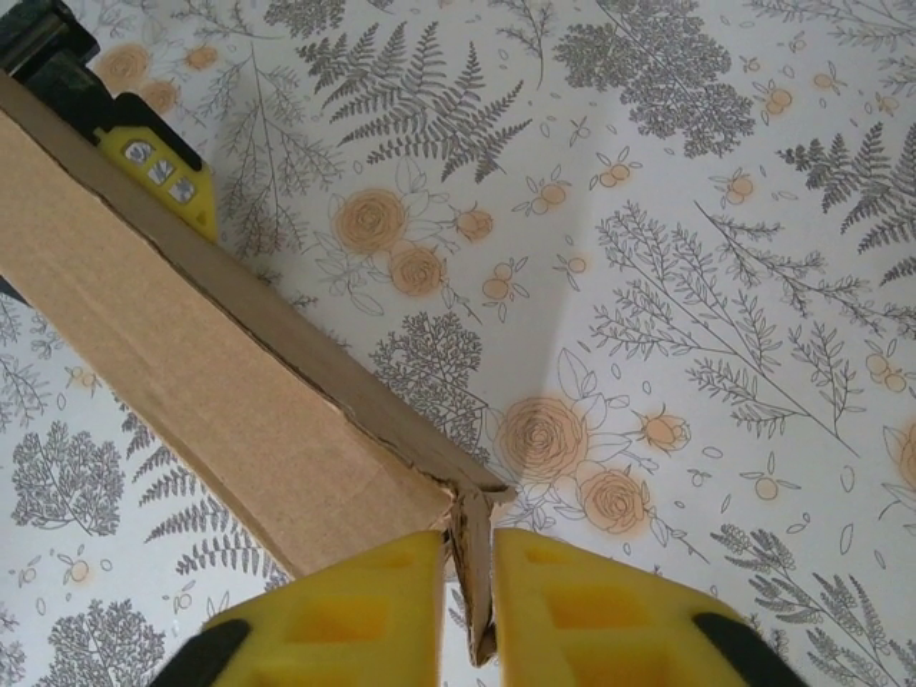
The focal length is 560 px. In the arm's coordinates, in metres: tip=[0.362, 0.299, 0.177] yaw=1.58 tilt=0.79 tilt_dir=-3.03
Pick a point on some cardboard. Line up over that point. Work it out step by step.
Cardboard: at (322, 461)
Going straight down, the gripper lands at: (506, 549)
Offset right in the picture ≈ -0.030 m
Offset up in the picture ≈ 0.018 m
Picture right, in the arm's axes = (cos(yaw), sin(yaw)) = (cos(1.58), sin(1.58)) = (-0.009, 1.000)
Picture up, in the arm's axes = (-sin(yaw), cos(yaw)) = (-1.000, -0.009)
Move = offset right * picture right + offset up * picture up = -0.030 * (-0.009, 1.000) + 0.018 * (-1.000, -0.009) = (-0.018, -0.030) m
Goal = tip + move = (0.362, 0.299) + (-0.018, -0.030) = (0.344, 0.269) m
Length of the move = sqrt((-0.018)^2 + (-0.030)^2) = 0.035 m
Already lined up (within 0.02 m)? 0.035 >= 0.02, so no
